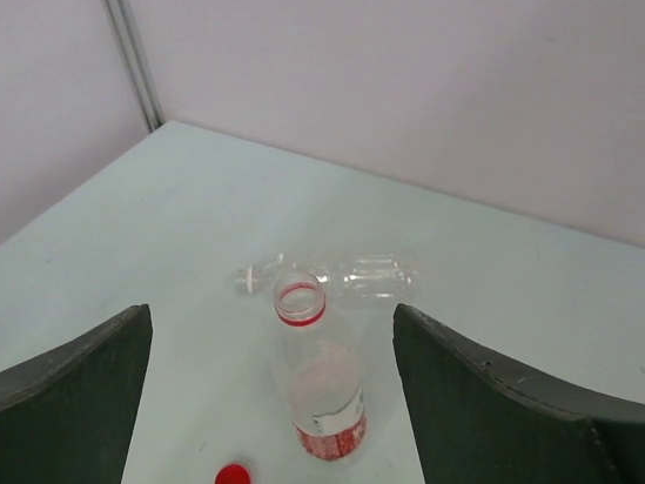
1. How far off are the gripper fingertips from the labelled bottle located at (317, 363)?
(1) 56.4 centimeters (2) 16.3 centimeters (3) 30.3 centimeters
(2) 16.3 centimeters
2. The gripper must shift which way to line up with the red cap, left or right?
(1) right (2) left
(2) left
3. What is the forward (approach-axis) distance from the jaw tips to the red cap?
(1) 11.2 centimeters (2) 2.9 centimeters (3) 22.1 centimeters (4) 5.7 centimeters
(2) 2.9 centimeters
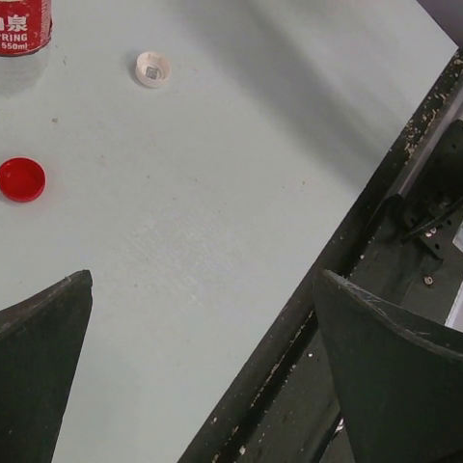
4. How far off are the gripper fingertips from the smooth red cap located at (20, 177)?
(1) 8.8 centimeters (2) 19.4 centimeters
(2) 19.4 centimeters
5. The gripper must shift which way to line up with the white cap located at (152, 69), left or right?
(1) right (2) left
(2) left
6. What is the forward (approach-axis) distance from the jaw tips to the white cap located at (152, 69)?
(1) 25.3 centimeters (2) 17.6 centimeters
(1) 25.3 centimeters
